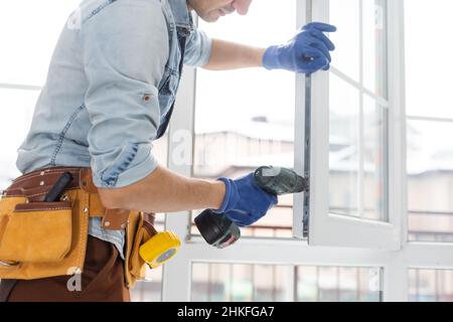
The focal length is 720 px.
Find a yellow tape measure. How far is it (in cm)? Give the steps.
Location: (160, 249)
Opposite edges: (143, 260), (177, 236)
Apparent span = sqrt((177 - 143)^2 + (260 - 236)^2) = 42 px
Actual span: about 7.6 cm
Distance = focal length * actual span / apparent span = 720 * 7.6 / 42 = 130.3 cm
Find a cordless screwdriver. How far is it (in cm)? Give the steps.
Location: (264, 181)
Opposite edges: (203, 237), (294, 171)
Apparent span = sqrt((294 - 203)^2 + (237 - 171)^2) = 112 px
Actual span: about 21.4 cm
Distance = focal length * actual span / apparent span = 720 * 21.4 / 112 = 137.6 cm
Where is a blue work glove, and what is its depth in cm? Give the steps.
Location: (303, 50)
Opposite edges: (264, 66), (335, 30)
Apparent span = sqrt((335 - 264)^2 + (66 - 30)^2) = 80 px
Actual span: about 16.0 cm
Distance = focal length * actual span / apparent span = 720 * 16.0 / 80 = 144.0 cm
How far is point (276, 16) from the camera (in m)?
1.948
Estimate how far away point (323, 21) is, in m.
1.460
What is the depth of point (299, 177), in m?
1.382
